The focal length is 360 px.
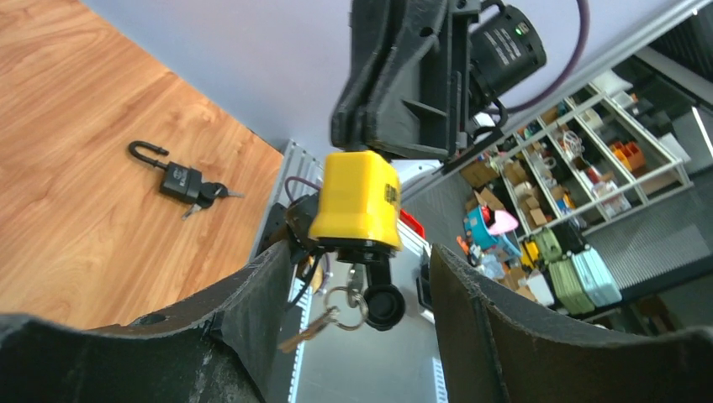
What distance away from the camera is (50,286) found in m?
0.361

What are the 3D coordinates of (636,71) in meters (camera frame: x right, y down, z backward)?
(3.400, -1.662, -4.473)

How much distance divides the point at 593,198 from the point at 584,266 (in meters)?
0.847

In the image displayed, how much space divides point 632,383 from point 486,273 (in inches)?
139.44

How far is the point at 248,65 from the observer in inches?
28.39

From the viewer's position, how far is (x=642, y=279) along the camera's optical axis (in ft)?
11.611

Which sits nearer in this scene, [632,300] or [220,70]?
[220,70]

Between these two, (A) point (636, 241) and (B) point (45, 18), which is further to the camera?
(A) point (636, 241)

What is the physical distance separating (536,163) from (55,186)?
16.132ft

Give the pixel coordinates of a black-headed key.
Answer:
[383,304]

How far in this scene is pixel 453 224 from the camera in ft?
12.051

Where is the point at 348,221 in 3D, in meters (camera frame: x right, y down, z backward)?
(-0.005, 0.006, -0.131)

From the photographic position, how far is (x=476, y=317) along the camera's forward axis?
0.285 feet

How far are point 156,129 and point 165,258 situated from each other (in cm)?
22.2

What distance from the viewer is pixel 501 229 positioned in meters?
3.673

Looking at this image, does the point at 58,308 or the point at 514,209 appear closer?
the point at 58,308

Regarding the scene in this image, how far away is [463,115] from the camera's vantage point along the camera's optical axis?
21.2 centimetres

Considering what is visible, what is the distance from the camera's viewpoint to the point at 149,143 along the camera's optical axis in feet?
1.753

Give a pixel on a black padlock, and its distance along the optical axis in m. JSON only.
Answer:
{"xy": [179, 180], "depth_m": 0.514}
